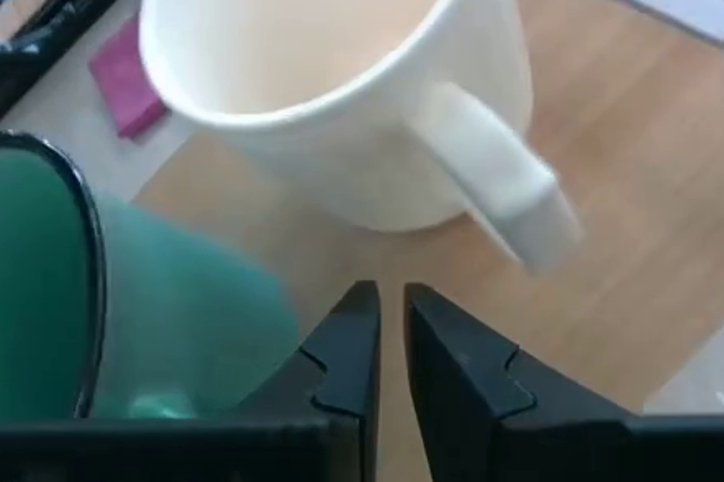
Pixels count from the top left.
In this photo, with respect to the handle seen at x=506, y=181, does the white mug appear left or right?
Left.
In this gripper camera view, is the handle too wide to fit between fingers that open to 2.6 centimeters?
No.
